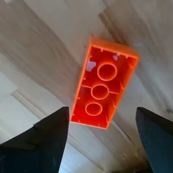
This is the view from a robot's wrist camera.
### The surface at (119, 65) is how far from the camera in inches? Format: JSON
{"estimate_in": 4.4}

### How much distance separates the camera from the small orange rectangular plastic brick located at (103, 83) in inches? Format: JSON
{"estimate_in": 4.3}

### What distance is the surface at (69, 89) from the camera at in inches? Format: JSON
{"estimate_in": 5.4}

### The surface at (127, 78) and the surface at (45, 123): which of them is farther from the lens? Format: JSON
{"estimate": "surface at (127, 78)"}

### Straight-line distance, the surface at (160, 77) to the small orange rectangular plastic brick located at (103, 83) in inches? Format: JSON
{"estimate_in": 2.1}

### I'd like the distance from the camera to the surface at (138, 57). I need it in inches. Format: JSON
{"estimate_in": 3.9}

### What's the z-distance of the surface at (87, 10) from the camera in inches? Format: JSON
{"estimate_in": 4.2}

